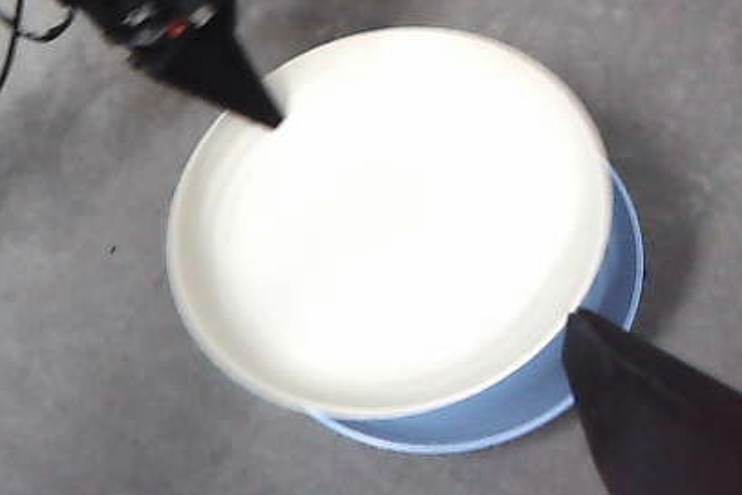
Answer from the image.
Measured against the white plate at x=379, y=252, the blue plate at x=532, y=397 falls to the right in the image.
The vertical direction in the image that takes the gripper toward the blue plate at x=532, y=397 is down.
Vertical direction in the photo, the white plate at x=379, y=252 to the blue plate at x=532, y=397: down.
